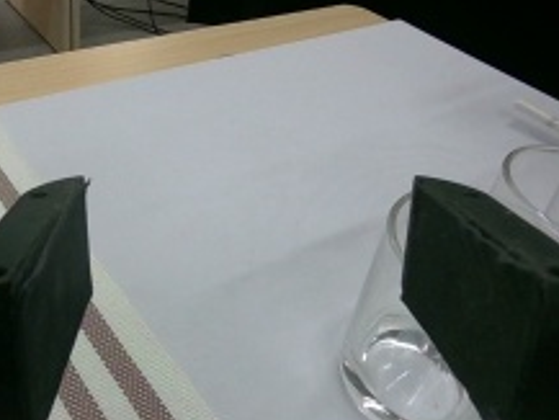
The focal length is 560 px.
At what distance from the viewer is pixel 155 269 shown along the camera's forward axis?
0.282m

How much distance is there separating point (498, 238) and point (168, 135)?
312 millimetres

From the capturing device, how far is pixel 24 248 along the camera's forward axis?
71mm

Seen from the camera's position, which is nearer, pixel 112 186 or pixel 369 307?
pixel 369 307

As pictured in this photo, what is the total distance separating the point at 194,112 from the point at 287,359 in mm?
208

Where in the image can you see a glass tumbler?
(418, 356)

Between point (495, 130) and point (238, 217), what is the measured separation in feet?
0.829

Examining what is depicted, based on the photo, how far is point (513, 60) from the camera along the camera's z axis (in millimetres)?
1265

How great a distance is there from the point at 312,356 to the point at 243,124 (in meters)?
0.193

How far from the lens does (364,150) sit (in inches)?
16.08

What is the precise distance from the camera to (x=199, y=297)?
10.82 inches

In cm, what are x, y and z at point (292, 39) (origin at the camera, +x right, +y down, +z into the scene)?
(1.2, -17.8, 58.3)

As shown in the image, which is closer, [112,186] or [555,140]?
[112,186]

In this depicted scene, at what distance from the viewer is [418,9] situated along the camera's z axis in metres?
1.378

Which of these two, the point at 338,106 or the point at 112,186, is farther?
the point at 338,106

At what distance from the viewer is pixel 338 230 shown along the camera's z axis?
0.336 m

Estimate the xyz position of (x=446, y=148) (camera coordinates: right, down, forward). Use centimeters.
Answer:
(12.2, -4.7, 43.3)

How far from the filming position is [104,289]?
0.264 meters
